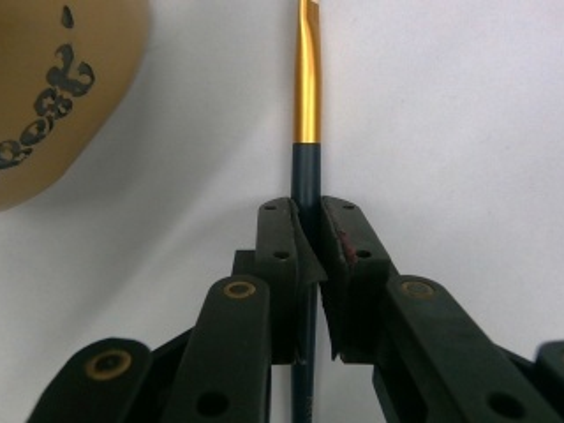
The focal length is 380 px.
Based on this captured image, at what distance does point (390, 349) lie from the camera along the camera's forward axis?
71mm

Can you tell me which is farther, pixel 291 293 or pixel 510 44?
pixel 510 44

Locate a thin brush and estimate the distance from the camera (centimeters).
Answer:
(305, 106), 10.0 centimeters

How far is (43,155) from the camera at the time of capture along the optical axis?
0.267 ft

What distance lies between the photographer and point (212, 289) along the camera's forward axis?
0.219 feet

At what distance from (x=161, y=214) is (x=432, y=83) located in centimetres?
8.1

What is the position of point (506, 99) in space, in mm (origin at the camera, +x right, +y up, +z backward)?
(59, 30, -103)

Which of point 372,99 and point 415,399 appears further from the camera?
point 372,99

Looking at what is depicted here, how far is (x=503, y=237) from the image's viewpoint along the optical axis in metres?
0.106

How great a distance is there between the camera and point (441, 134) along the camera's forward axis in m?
0.104

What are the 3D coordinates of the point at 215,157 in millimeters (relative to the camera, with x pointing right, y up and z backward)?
(-18, 15, -104)

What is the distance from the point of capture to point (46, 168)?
0.088m

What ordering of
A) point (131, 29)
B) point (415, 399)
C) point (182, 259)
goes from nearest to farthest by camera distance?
point (415, 399) → point (131, 29) → point (182, 259)

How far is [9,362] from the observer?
0.109 metres

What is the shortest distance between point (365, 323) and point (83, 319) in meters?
0.081

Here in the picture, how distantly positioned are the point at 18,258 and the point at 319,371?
0.091m

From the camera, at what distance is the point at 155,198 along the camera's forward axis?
10.5 centimetres

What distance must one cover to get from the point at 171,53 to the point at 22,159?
0.152 feet
